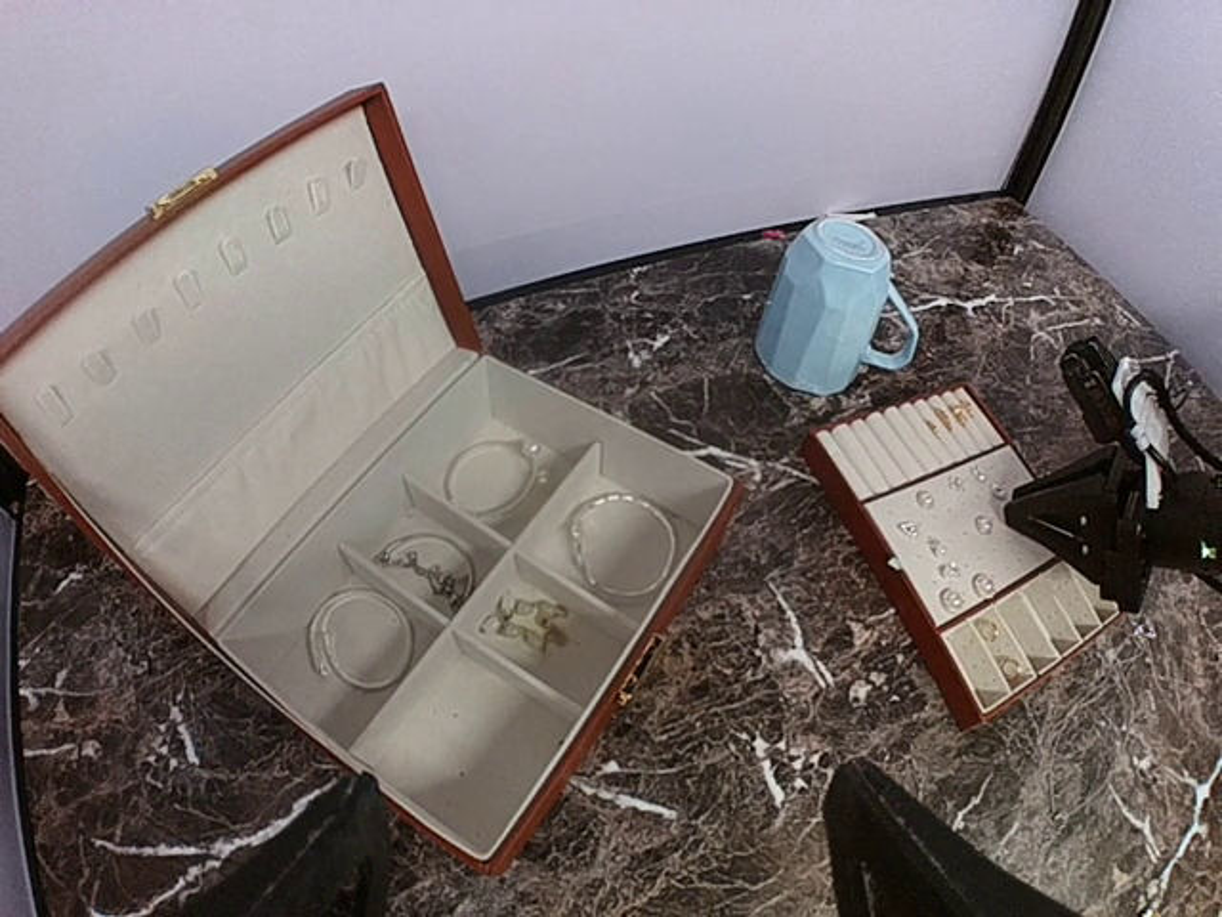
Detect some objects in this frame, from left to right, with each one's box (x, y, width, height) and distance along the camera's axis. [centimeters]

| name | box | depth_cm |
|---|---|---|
| brown jewelry box | [0, 86, 743, 787] | 29.4 |
| jewelry tray | [204, 357, 525, 503] | 31.3 |
| silver bracelet | [307, 588, 107, 104] | 32.8 |
| silver bracelet | [374, 533, 101, 78] | 35.6 |
| silver bracelet | [443, 439, 105, 84] | 40.7 |
| light blue mug | [756, 218, 162, 177] | 39.3 |
| jewelry tray | [804, 386, 315, 344] | 38.5 |

